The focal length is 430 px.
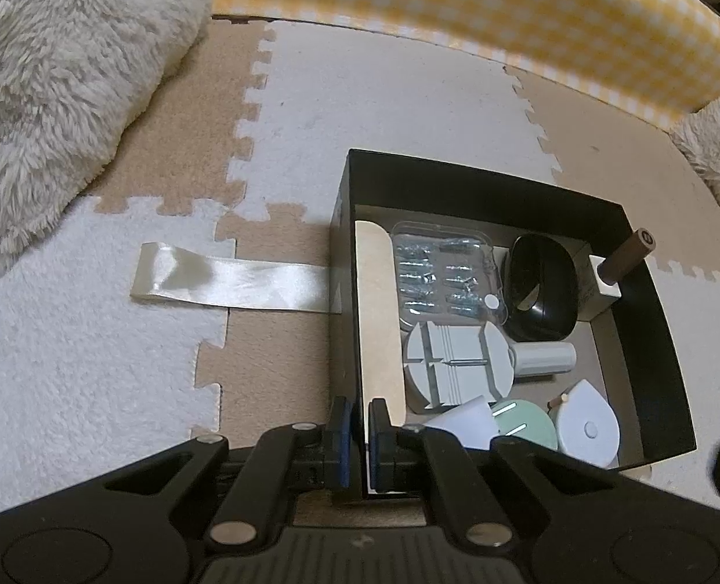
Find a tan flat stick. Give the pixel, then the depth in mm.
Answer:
(377, 313), 236 mm

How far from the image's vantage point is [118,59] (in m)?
0.23

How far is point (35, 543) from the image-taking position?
0.04 meters

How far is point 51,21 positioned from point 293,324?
0.782 ft

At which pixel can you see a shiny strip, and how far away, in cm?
(235, 281), 24.6 cm

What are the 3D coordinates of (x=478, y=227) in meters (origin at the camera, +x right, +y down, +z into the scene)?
(0.080, -0.044, 0.284)

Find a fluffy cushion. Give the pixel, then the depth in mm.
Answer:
(26, 58), 159 mm

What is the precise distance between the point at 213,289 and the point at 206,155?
11.8cm

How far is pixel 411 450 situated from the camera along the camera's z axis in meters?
0.10

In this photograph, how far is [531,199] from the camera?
10.28 inches

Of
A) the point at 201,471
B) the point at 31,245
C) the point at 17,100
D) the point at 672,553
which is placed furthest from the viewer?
the point at 31,245

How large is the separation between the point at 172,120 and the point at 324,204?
14.9 cm

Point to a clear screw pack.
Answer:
(444, 270)

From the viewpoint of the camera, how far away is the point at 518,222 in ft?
0.92

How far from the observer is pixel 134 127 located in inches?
11.55

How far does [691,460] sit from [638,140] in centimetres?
42.7

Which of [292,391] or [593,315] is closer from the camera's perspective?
[292,391]

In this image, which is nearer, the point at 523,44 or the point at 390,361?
the point at 390,361

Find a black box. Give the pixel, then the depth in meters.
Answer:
(652,302), 0.231 meters

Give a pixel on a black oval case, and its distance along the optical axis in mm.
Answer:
(539, 290), 256 mm

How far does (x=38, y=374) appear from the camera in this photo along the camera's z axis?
0.624ft

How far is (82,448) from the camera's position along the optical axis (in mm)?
180

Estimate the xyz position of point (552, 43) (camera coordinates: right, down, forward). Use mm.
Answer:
(240, -315, 440)
